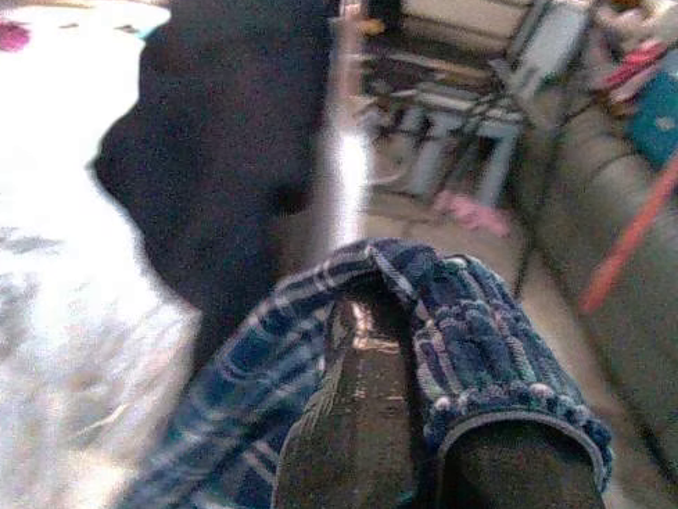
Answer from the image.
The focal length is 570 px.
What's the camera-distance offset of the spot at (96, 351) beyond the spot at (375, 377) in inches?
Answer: approx. 38.6in
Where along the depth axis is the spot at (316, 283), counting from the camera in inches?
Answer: approx. 4.0in
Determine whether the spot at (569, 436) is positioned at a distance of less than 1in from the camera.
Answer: no
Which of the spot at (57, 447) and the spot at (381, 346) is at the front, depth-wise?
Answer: the spot at (381, 346)
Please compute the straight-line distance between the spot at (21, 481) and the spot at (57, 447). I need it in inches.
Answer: approx. 2.6in
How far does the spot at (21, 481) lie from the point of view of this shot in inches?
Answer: approx. 33.2in
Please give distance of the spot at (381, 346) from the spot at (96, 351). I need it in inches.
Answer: approx. 42.7in
